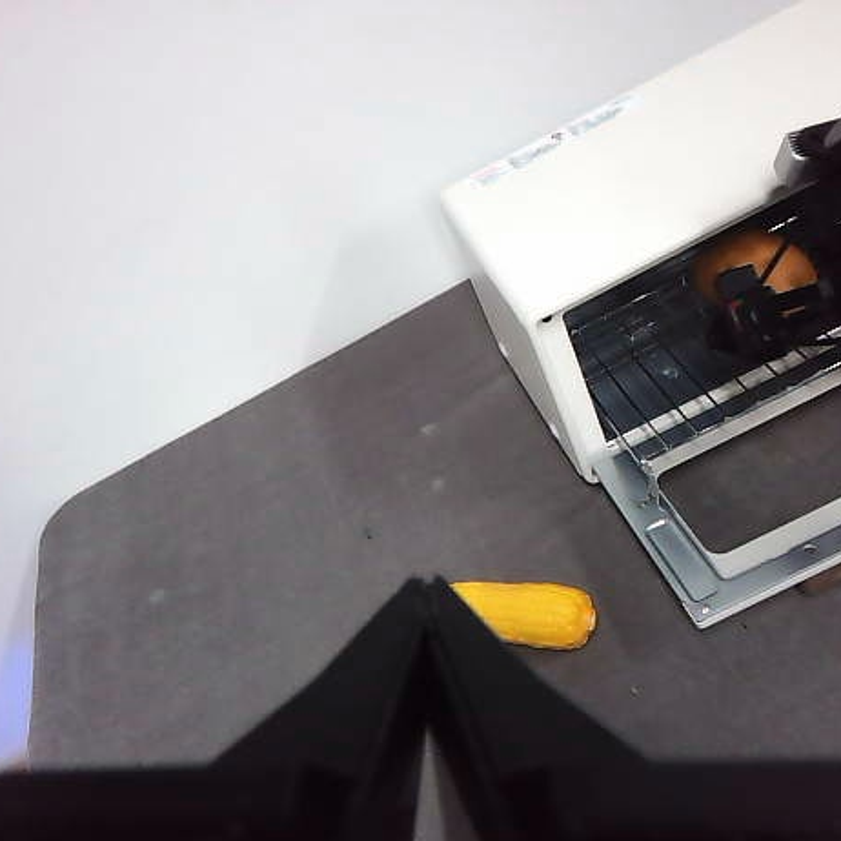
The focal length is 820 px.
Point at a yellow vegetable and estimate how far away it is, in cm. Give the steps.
Location: (534, 614)
Opposite edges: (522, 644), (523, 582)
Size in pixels = √((523 - 522)² + (644 - 582)²) = 62 px
Actual size ≈ 4.3 cm
Distance = focal length · actual size / size in pixels = 820 · 4.3 / 62 = 56.9 cm
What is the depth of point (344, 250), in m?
0.871
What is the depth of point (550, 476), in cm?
70.2
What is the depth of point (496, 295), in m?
0.606
